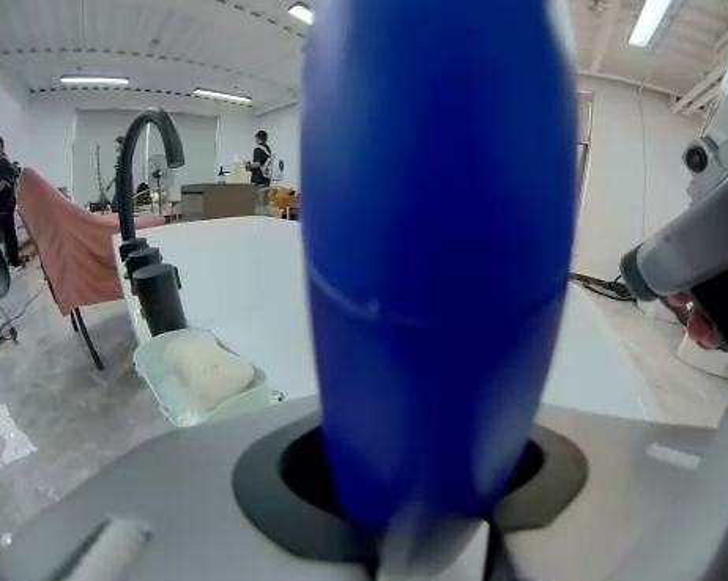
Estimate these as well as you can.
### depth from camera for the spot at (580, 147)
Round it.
Roughly 2.1 m from the viewpoint.

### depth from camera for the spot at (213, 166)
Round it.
Roughly 5.2 m from the viewpoint.

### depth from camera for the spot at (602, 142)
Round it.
Roughly 1.8 m from the viewpoint.

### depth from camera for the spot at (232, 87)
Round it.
Roughly 3.9 m from the viewpoint.

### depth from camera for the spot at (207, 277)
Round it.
Roughly 1.1 m from the viewpoint.

